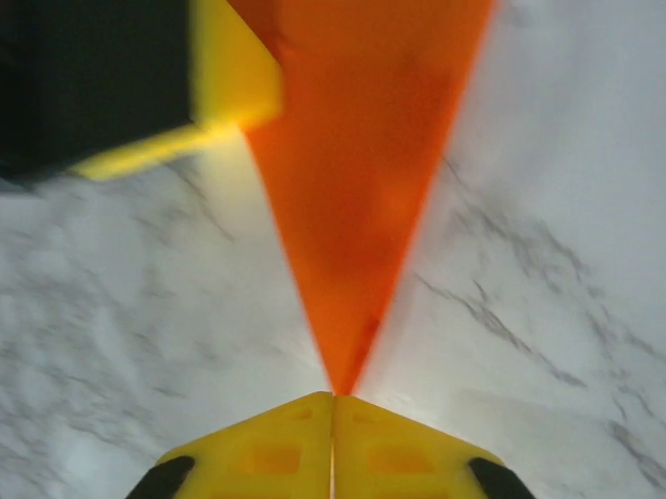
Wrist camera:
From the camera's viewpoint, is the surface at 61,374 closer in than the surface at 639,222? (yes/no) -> no
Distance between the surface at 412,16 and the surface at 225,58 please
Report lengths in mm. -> 51
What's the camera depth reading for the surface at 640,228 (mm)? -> 92
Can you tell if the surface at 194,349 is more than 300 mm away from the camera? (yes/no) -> no
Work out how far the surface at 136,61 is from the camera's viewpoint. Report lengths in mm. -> 95
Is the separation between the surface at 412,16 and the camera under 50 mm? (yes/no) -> no
